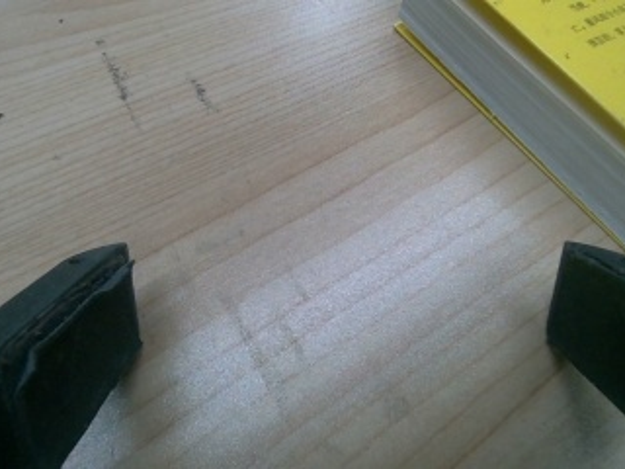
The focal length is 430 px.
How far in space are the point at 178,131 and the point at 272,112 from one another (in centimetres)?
2.8

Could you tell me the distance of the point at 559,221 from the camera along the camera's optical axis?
0.112 metres

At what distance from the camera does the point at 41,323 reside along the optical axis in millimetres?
59

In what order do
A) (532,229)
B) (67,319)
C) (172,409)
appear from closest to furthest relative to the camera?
(67,319)
(172,409)
(532,229)

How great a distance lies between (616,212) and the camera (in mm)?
106

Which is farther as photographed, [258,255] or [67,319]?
[258,255]

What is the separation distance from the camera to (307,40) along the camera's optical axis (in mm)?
140

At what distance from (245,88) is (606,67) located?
9.5 cm

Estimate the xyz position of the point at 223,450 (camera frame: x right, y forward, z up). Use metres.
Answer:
(-0.018, 0.087, -0.045)

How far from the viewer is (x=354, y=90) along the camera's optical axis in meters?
0.130

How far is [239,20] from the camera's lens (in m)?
0.143

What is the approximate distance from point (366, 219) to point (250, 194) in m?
0.031

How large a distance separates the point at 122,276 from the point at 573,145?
10.9 cm

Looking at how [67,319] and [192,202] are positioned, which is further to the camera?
[192,202]

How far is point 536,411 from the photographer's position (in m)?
0.092

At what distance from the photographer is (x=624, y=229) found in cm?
10.7

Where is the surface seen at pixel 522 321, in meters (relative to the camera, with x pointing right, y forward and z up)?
(0.049, 0.100, -0.020)

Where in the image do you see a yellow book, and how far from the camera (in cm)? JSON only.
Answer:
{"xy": [604, 88], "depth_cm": 10.0}
